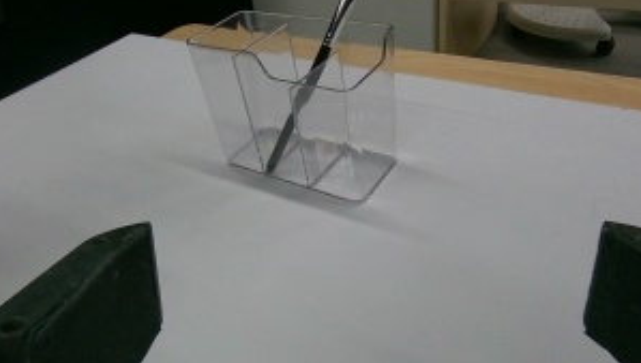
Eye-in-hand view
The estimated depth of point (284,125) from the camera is 0.308 m.
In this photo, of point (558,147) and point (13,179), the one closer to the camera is point (558,147).
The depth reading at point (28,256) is 0.321 m.
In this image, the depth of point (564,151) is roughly 0.332 m.
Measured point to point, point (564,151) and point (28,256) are 0.385 m apart.
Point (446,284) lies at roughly 0.254 m from the camera.
